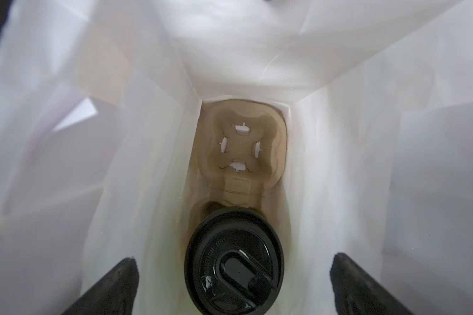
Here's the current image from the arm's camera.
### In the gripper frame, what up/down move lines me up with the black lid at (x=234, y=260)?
down 0.071 metres

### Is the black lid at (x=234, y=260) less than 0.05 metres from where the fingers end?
no

